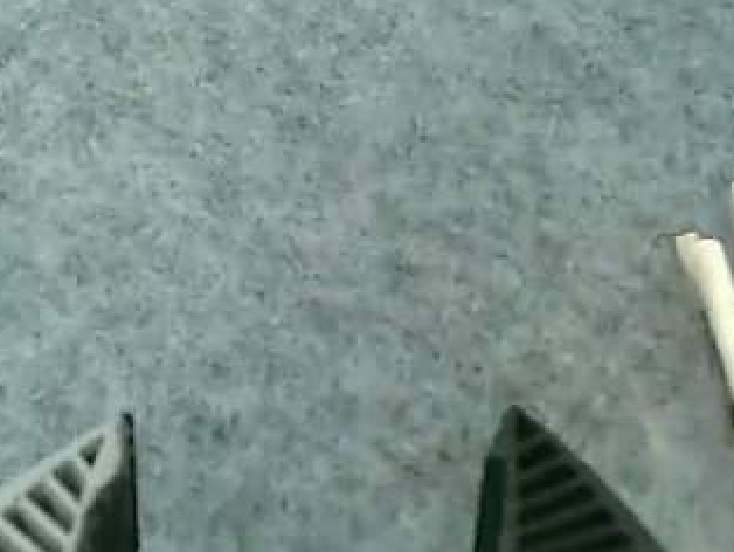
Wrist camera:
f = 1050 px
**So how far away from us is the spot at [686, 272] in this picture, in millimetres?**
roughly 205 millimeters

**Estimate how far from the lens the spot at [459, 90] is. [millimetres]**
roughly 202 millimeters

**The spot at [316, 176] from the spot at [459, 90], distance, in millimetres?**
roughly 35 millimeters

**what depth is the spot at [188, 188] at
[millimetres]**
roughly 176 millimeters

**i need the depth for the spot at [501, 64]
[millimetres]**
roughly 208 millimeters

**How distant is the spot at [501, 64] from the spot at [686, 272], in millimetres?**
roughly 52 millimeters

